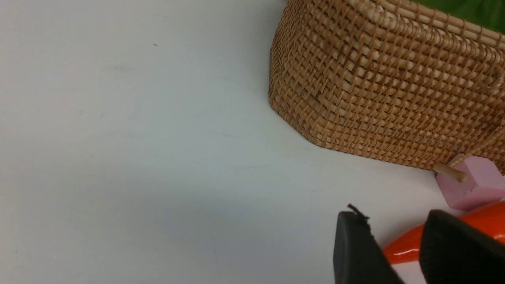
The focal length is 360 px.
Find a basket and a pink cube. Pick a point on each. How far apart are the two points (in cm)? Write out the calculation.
Basket: at (386, 90), depth ≈ 26.7 cm
Pink cube: at (481, 190), depth ≈ 28.9 cm
Gap across the image ≈ 11.5 cm
Depth gap = 28.9 - 26.7 = 2.2 cm
Total distance = √(gap across the image² + depth gap²) = √(11.5² + 2.2²) = 11.7 cm
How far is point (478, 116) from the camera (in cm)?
28.5
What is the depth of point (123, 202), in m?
0.22
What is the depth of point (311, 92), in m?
0.29
